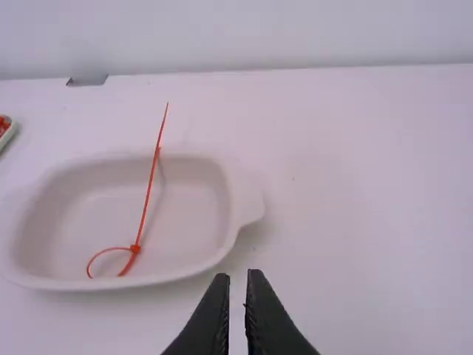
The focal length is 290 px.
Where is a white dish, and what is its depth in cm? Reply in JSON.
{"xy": [83, 211], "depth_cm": 29.8}
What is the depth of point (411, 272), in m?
0.248
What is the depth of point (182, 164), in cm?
31.1
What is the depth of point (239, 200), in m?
0.255
